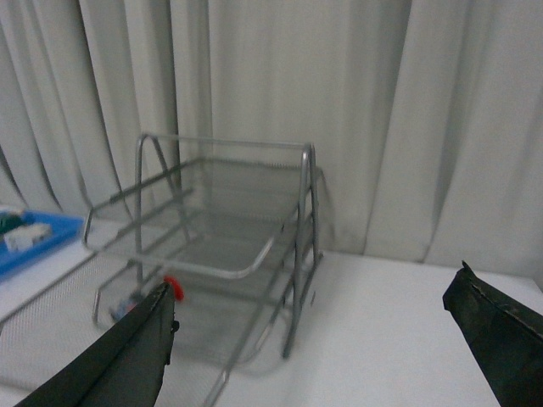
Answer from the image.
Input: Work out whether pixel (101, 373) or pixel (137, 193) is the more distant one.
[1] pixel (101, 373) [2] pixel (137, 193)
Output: 2
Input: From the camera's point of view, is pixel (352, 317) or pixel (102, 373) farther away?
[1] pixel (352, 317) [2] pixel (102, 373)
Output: 1
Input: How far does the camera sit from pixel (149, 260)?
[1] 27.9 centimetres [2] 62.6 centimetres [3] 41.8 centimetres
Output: 3
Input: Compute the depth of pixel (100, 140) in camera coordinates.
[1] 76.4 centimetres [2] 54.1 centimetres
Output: 1
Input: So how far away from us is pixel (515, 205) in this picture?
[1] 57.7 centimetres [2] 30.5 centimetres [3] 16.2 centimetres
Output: 1
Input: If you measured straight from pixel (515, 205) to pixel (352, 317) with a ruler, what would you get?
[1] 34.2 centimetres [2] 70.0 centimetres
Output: 1
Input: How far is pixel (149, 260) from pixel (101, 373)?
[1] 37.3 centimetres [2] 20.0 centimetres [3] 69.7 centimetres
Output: 1
